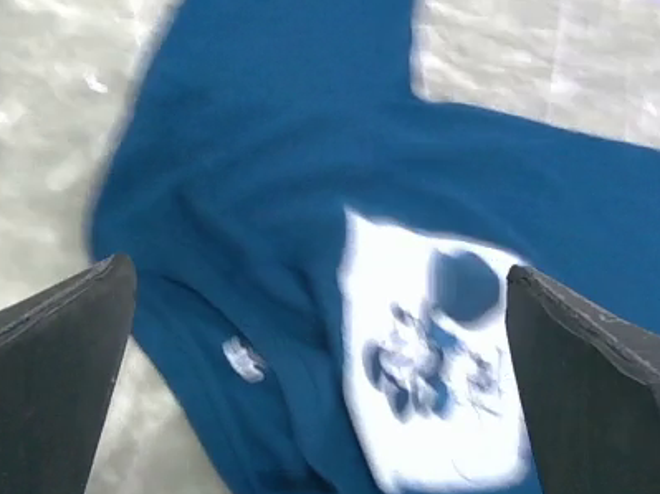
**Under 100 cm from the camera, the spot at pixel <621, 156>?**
Yes.

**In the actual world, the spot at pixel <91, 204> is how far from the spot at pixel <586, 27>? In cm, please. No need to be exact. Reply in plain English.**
The distance separating the spot at pixel <91, 204> and the spot at pixel <586, 27> is roughly 51 cm.

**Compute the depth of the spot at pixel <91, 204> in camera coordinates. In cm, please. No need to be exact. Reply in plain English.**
Seen from the camera, the spot at pixel <91, 204> lies at a depth of 36 cm.

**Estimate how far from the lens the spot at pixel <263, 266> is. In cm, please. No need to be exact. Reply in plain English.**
Relative to the camera, the spot at pixel <263, 266> sits at a depth of 40 cm.

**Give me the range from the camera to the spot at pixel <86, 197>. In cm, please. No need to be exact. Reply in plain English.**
Looking through the camera, the spot at pixel <86, 197> is about 36 cm away.

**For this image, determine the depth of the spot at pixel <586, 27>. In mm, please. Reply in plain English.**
The spot at pixel <586, 27> appears at a camera distance of 625 mm.

